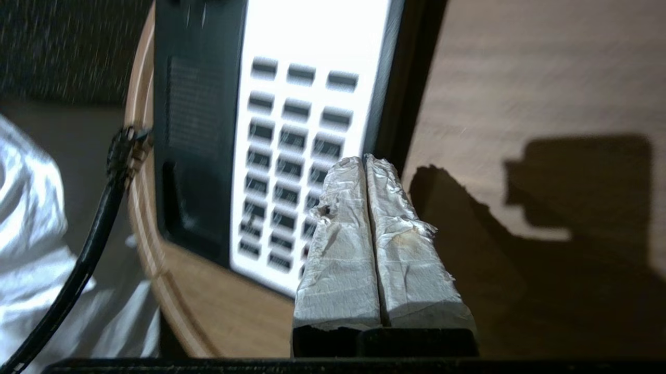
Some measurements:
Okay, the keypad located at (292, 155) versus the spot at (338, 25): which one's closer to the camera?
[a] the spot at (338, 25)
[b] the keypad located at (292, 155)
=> a
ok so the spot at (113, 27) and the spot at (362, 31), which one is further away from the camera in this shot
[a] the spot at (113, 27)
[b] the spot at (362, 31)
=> a
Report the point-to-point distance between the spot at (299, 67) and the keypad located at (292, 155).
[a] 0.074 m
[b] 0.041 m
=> b
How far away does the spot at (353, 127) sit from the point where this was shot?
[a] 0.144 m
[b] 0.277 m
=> a
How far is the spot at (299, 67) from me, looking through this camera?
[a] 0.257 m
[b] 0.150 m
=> b
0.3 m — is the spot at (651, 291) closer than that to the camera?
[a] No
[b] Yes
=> b
